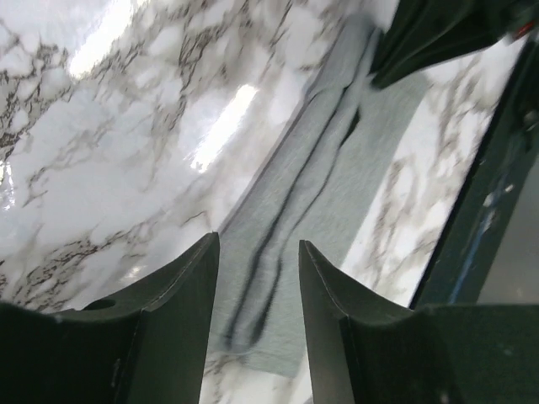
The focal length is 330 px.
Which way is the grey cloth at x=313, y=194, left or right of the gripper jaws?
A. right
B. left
A.

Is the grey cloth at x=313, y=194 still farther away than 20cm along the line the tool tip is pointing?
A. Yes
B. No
B.

